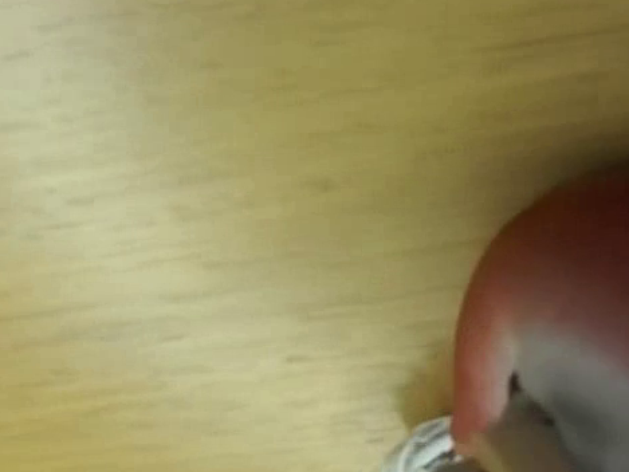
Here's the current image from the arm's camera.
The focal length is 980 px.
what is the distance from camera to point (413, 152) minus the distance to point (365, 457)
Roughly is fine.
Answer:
-4 cm
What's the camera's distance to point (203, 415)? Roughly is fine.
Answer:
21 cm
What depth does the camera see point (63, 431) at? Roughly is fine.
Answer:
23 cm
